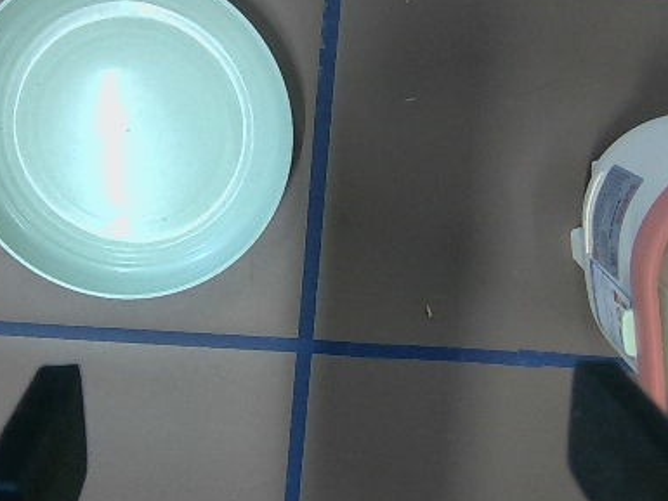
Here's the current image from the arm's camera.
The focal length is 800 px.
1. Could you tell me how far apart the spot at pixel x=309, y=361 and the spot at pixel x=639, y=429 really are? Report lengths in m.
Around 0.41m.
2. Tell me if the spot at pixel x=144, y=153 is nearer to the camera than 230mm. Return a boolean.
False
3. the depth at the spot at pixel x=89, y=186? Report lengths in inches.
Around 19in.
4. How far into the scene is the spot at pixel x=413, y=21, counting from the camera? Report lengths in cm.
Around 48cm.
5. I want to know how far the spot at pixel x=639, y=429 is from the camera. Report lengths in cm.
Around 13cm.
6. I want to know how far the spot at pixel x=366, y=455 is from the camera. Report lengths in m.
Around 0.55m.
